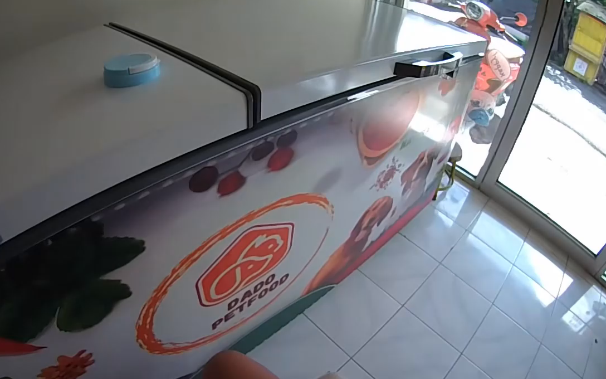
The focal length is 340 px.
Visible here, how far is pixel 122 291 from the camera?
0.446m

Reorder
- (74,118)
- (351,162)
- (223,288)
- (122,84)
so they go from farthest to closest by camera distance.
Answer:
(351,162)
(223,288)
(122,84)
(74,118)

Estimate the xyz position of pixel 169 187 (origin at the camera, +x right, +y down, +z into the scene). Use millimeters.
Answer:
(-171, -3, 416)

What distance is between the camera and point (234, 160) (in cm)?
47.9

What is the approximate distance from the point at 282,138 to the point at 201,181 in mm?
150

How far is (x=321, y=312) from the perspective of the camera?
1097mm

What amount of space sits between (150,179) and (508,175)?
2.160m

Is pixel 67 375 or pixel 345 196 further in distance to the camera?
pixel 345 196

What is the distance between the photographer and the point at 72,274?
35.8cm

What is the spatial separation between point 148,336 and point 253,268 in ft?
0.835

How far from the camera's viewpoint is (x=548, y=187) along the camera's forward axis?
198.3cm

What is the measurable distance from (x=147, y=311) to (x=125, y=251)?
156 millimetres

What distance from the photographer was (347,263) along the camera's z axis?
110.4 cm

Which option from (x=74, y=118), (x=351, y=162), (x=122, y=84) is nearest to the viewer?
(x=74, y=118)

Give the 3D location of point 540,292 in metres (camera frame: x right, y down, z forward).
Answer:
(1.159, 0.474, 1.305)

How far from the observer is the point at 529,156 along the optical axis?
2380 millimetres

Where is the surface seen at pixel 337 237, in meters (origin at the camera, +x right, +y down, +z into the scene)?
(0.091, 0.126, 0.904)

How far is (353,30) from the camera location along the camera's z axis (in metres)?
1.848

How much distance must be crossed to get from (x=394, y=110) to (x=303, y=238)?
368 mm

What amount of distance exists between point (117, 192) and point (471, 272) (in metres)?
1.427

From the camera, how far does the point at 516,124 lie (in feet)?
4.821

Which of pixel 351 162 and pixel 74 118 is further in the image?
pixel 351 162

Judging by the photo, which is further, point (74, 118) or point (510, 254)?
point (510, 254)
